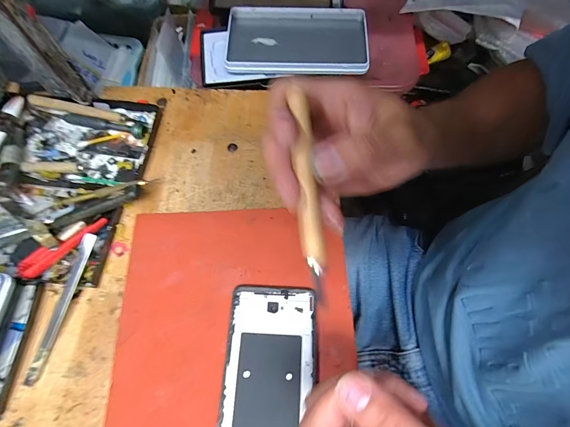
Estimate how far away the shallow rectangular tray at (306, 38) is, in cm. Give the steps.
Edges: (226, 41), (367, 41)
Actual size ≈ 18.3 cm
Apparent size = 367 − 226 = 141 px
Focal length ≈ 320 px
Depth = focal length × actual size ÷ apparent size = 320 × 18.3 ÷ 141 = 41.5 cm
